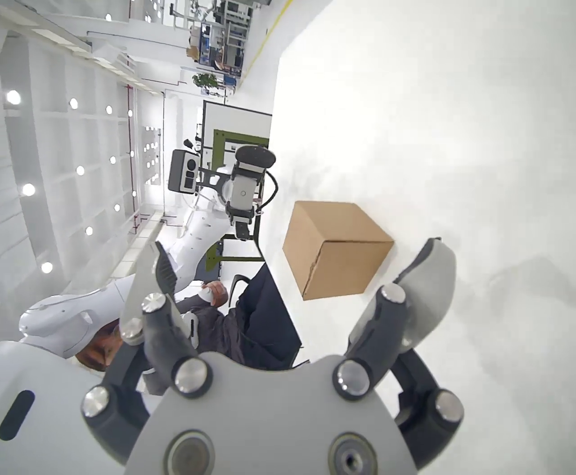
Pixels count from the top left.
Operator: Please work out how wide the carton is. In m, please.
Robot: ~0.127 m
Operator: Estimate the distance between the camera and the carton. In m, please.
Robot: ~0.203 m
